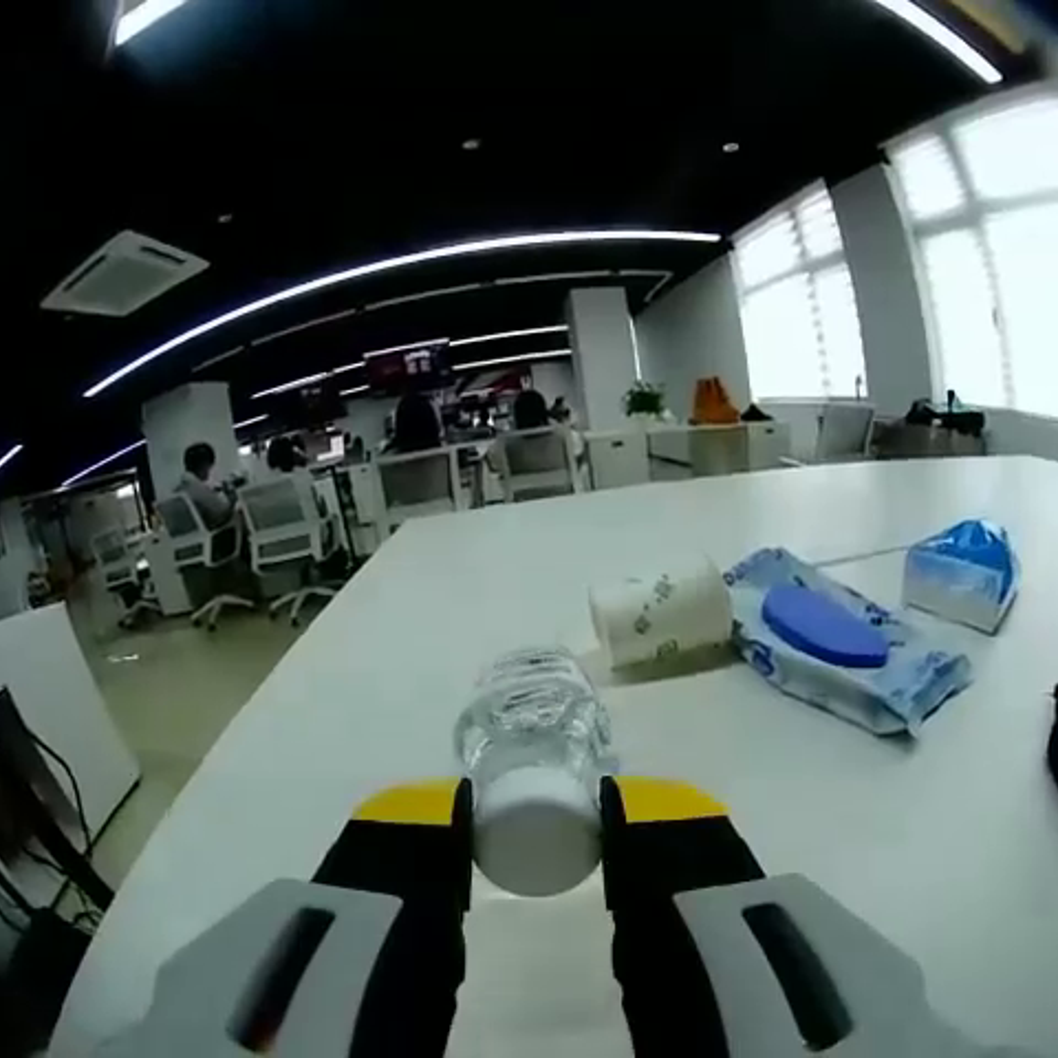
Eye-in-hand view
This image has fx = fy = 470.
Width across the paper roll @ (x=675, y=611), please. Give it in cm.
approx. 5.3 cm
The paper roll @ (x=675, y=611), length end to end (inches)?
approx. 3.6 in
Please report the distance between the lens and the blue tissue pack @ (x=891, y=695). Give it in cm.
approx. 19.8 cm
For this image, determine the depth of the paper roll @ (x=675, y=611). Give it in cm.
approx. 29.5 cm
